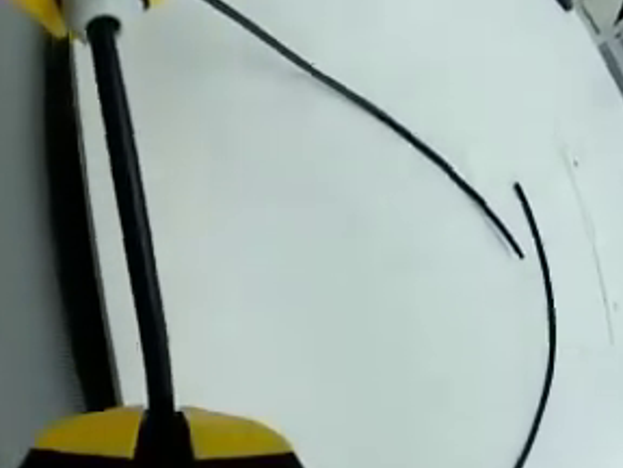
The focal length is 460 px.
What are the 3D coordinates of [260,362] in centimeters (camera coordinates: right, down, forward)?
(-2.5, 6.9, 23.9)

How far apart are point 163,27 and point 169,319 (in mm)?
191

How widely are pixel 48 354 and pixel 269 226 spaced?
141 millimetres

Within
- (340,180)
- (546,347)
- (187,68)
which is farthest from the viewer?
(546,347)

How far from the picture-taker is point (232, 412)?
0.733ft

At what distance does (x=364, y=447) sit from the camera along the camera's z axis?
0.259 m

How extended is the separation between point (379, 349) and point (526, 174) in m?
0.289

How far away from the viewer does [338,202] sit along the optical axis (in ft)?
0.982

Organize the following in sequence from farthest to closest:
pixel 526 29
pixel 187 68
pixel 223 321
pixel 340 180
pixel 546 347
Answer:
pixel 526 29
pixel 546 347
pixel 340 180
pixel 187 68
pixel 223 321

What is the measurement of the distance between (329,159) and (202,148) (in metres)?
0.091

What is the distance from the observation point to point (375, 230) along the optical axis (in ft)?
1.017

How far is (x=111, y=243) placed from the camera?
0.213 metres

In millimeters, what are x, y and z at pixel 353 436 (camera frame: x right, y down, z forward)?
(32, 120, 257)

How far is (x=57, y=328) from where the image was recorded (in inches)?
7.53

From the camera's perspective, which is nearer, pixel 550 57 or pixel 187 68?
pixel 187 68

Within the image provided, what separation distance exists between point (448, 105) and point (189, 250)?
294 mm

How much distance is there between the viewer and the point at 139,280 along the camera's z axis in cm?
10.0

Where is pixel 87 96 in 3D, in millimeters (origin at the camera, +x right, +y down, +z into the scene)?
(-124, -79, 228)

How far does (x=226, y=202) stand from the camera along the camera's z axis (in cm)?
25.6

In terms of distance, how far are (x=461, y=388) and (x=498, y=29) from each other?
0.481 metres

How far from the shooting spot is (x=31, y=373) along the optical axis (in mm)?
177
